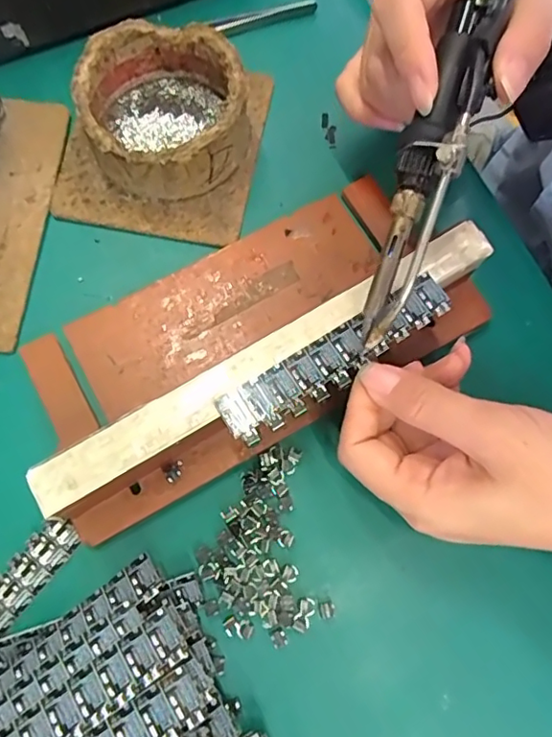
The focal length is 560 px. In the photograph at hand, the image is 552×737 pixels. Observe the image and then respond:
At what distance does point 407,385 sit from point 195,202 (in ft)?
0.500

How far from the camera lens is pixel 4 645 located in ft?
0.744

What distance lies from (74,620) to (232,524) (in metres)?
0.073

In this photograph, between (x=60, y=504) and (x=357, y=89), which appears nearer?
(x=60, y=504)

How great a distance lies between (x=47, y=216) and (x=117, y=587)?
18.8cm

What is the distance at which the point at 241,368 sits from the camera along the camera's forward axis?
233 millimetres

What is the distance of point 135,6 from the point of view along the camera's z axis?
32.1 centimetres

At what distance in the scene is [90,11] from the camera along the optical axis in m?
0.315

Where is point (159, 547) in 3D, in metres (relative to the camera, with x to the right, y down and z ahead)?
(-0.052, 0.080, 0.251)

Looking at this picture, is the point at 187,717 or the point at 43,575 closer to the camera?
the point at 187,717

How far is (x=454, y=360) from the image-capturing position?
232 mm

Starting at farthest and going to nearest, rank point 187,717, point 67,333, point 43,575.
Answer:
point 67,333 → point 43,575 → point 187,717

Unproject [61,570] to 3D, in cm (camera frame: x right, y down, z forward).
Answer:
(-9.4, 8.9, 24.5)

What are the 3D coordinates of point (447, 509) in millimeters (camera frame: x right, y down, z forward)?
(62, 51, 204)

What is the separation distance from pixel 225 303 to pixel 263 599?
0.450 feet

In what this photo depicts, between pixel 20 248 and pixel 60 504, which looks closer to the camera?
pixel 60 504

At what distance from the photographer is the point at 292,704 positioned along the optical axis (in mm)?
231

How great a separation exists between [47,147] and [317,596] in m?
0.268

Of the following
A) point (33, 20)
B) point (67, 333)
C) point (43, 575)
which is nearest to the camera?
point (43, 575)

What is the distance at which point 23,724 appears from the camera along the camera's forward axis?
204mm

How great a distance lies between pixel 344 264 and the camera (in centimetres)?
28.2

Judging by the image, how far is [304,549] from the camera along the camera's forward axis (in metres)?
0.246

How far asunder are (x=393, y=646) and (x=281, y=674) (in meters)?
0.049
